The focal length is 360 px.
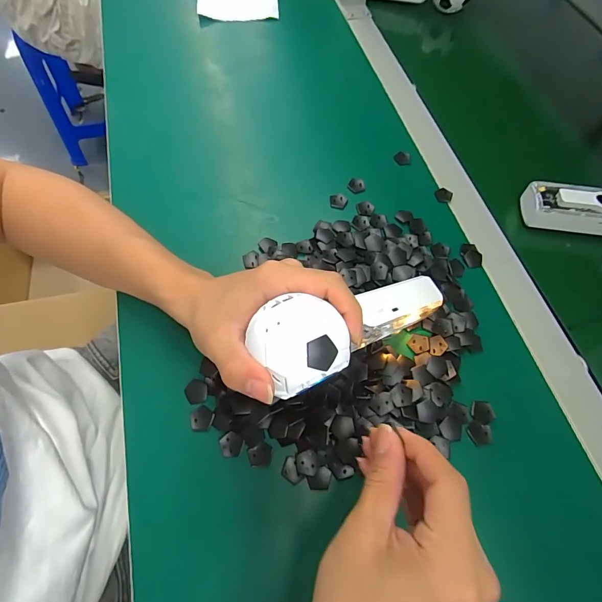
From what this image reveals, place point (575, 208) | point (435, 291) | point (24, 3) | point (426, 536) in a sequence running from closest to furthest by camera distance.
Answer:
point (426, 536) → point (435, 291) → point (575, 208) → point (24, 3)

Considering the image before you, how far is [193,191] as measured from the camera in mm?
399

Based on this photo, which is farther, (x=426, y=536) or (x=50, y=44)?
(x=50, y=44)

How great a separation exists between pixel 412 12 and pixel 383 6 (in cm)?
4.8

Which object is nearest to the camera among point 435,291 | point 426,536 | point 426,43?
point 426,536

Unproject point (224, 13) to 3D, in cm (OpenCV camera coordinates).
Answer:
(-11.3, -42.2, 53.3)

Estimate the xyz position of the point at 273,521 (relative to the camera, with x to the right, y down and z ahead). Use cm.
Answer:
(-2.0, 16.1, 26.4)

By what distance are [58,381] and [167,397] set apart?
0.200 m

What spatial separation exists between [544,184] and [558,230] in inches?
2.02

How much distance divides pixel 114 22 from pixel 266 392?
0.617 meters

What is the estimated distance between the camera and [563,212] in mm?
364

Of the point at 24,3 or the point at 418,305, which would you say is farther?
the point at 24,3

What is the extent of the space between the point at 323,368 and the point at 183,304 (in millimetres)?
122

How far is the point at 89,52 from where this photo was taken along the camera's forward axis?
101.8cm

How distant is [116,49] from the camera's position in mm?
502

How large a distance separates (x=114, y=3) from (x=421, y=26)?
479 mm

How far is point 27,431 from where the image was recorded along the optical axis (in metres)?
0.274

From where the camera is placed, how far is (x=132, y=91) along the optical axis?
18.44 inches

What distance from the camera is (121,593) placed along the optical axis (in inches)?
14.25

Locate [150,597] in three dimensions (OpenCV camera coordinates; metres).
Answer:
(-0.101, 0.200, 0.244)

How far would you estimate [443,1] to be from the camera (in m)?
0.549

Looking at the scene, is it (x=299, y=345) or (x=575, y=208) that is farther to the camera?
(x=575, y=208)

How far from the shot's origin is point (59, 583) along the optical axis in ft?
0.835
